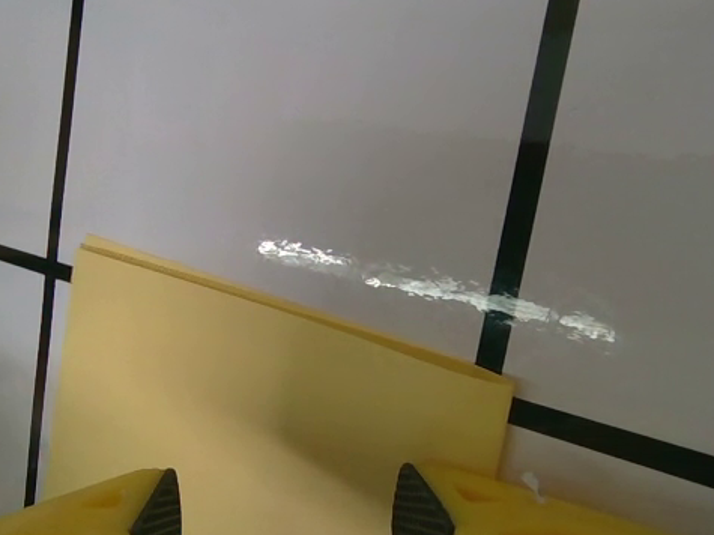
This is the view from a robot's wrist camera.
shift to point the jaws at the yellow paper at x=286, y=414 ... 0.1 cm left and 0.5 cm up.
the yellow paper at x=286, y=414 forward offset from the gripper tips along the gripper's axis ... 1.5 cm.
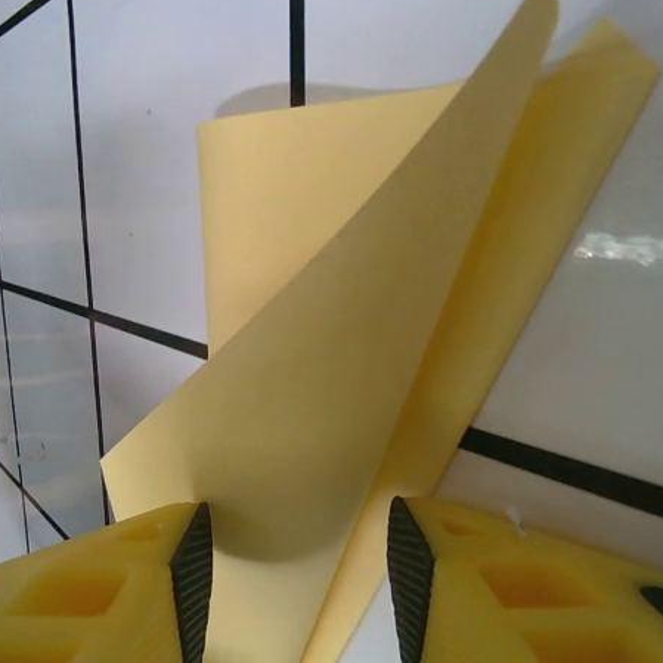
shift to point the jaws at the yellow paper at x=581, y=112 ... 3.3 cm right and 6.3 cm up.
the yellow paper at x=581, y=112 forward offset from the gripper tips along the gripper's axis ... 0.5 cm.
